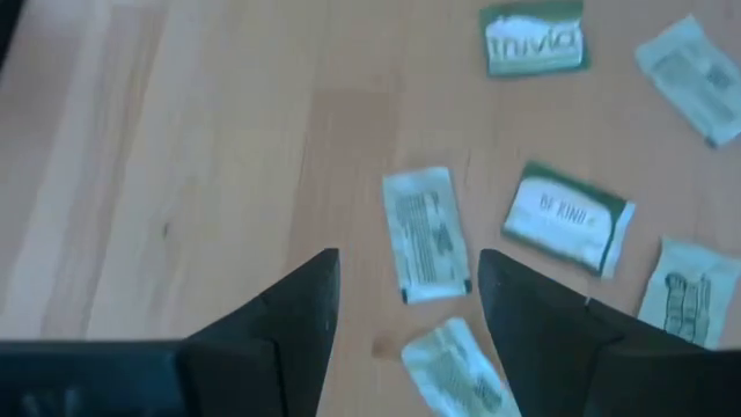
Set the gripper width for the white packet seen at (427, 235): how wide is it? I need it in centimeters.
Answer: 3.3 centimeters
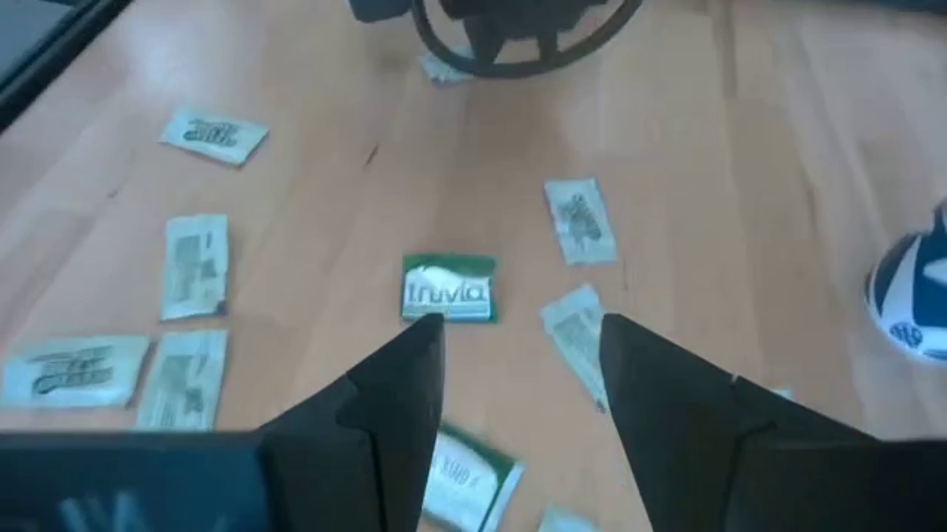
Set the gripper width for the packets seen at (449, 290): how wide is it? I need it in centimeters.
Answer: 4.9 centimeters
